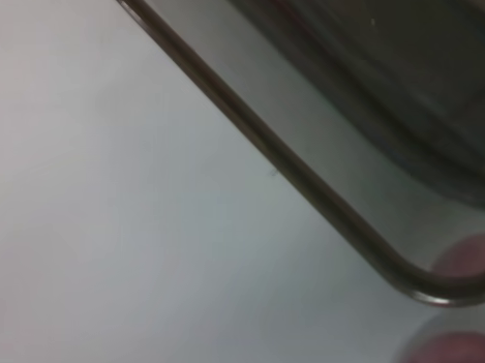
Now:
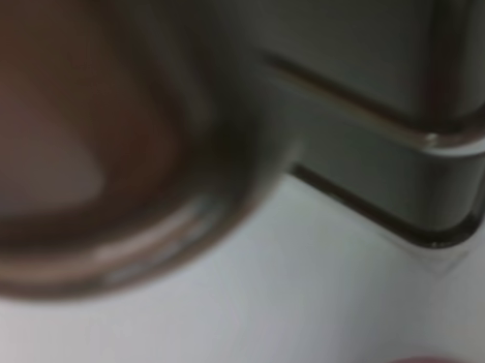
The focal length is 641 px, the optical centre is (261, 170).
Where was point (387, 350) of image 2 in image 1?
[449, 317]
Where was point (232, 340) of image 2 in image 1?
[339, 282]
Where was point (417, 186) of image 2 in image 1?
out of view
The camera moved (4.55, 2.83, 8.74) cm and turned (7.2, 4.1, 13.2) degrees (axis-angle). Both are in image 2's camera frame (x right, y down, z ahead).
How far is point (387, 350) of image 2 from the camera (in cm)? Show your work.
Match in image 1: (449, 317)
Lens distortion: small
Without the rotation = (449, 317) rotated by (-7.2, -4.1, -13.2) degrees = (444, 357)
Shift in x = 444 - 387 = 57 px
Pixels from centre = 444 - 261 = 183 px
Depth = (focal length * move right - pixels from centre * move ahead) / shift = (641 * 4.55 - 183 * 8.74) / 57 = (2916.55 - 1599.42) / 57 = 1317.13 / 57 = 23.1 cm
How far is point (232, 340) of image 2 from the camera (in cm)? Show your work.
Match in image 1: (339, 282)
Lens distortion: small
Without the rotation = (339, 282) rotated by (-7.2, -4.1, -13.2) degrees = (328, 349)
Shift in x = 328 - 232 = 96 px
Pixels from centre = 328 - 261 = 67 px
Depth = (focal length * move right - pixels from centre * move ahead) / shift = (641 * 4.55 - 67 * 8.74) / 96 = (2916.55 - 585.58) / 96 = 2330.97 / 96 = 24.3 cm
